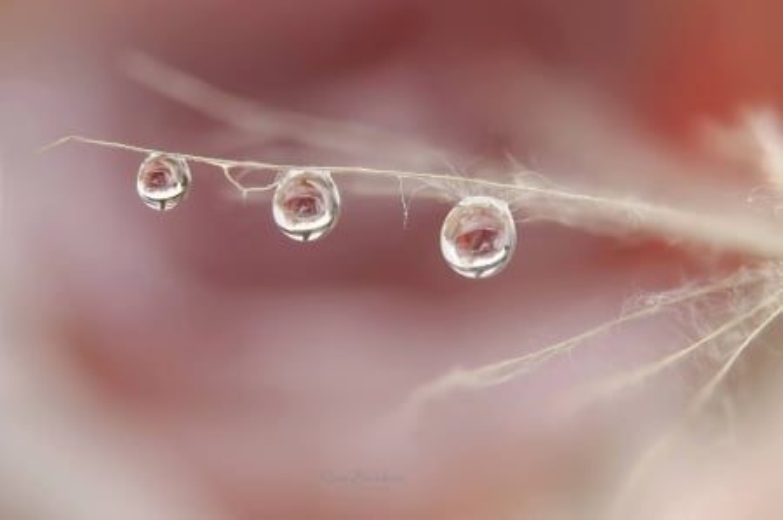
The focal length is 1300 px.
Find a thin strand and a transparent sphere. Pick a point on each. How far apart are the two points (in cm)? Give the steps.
Thin strand: at (562, 348), depth ≈ 4.0 cm
Transparent sphere: at (479, 237), depth ≈ 3.7 cm
Gap across the image ≈ 0.4 cm
Depth gap = 4.0 − 3.7 = 0.3 cm
Total distance = √(gap across the image² + depth gap²) = √(0.4² + 0.3²) = 0.5 cm
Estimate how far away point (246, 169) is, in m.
0.043
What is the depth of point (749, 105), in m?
0.039
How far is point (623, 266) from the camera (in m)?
0.039
